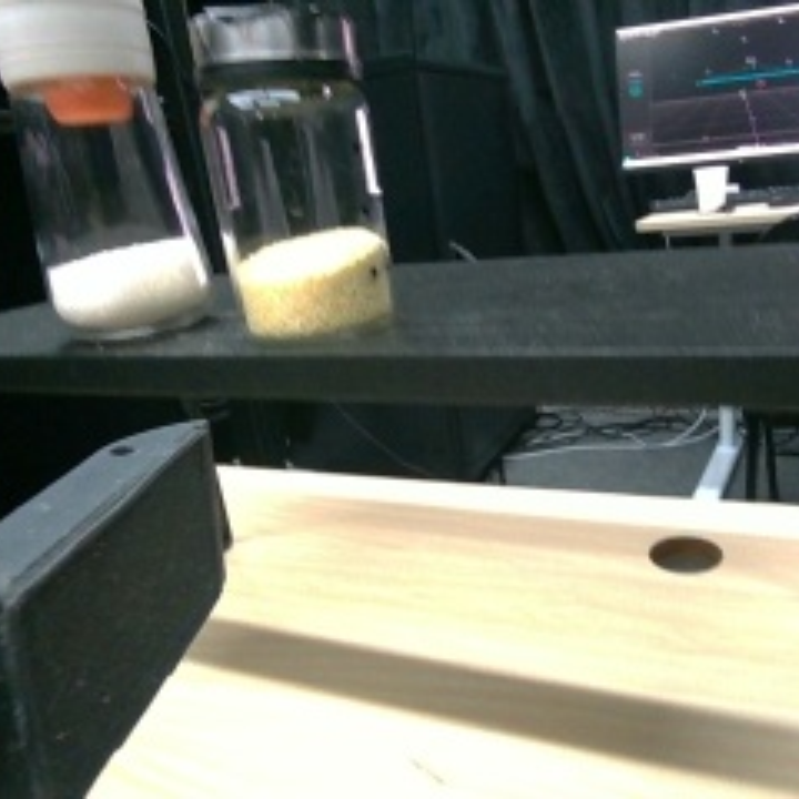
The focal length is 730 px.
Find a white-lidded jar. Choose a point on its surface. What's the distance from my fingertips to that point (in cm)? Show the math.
Where the fingertips would meet: pixel (551, 441), depth ≈ 11.2 cm
White-lidded jar: pixel (121, 251), depth ≈ 28.2 cm
Forward = object depth − fingertip depth = 28.2 − 11.2 = 17.0 cm
Right of the fingertips ≈ -15.5 cm
Down from the fingertips ≈ -6.4 cm
Distance = √(forward² + right² + down²) = √(17.0² + (-15.5)² + (-6.4)²) = 23.9 cm
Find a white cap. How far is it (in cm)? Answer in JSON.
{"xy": [58, 41], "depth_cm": 26.1}
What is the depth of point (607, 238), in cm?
229.1
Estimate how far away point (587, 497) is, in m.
0.599
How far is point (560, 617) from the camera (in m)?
0.448
